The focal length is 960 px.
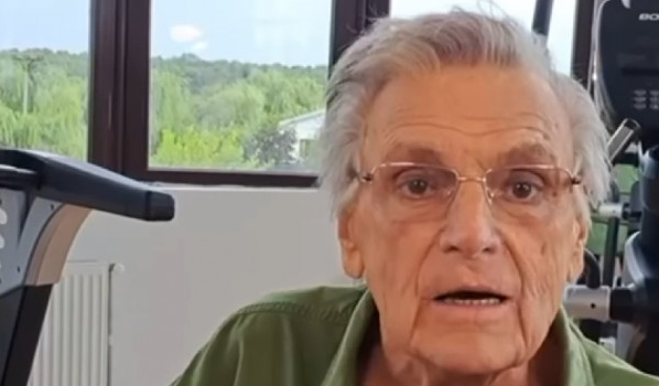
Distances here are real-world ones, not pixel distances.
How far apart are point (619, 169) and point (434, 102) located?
6.12ft

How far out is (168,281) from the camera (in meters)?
3.18

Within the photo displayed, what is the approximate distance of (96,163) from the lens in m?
3.30

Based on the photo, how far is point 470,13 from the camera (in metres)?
1.08

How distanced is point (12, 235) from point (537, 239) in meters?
1.08

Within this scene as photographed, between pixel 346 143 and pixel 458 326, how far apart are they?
0.27m

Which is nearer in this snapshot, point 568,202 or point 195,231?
point 568,202

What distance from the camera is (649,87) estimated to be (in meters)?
2.03

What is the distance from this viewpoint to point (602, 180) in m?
1.13

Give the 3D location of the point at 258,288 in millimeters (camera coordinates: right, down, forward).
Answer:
(-245, 329, 3297)

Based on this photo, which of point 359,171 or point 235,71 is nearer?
point 359,171

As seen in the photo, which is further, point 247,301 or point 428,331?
point 247,301

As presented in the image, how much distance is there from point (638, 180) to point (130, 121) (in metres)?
1.84

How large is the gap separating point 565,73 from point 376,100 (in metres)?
0.22

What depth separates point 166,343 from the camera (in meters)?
3.20

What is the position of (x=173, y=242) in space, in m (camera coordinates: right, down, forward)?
(-0.52, 0.16, 3.18)

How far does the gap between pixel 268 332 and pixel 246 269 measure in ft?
6.83

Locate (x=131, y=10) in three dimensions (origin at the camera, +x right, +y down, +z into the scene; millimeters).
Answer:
(-670, -618, 3277)

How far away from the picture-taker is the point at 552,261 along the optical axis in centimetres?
103

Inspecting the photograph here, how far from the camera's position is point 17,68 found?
3175 mm

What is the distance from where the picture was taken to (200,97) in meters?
3.39
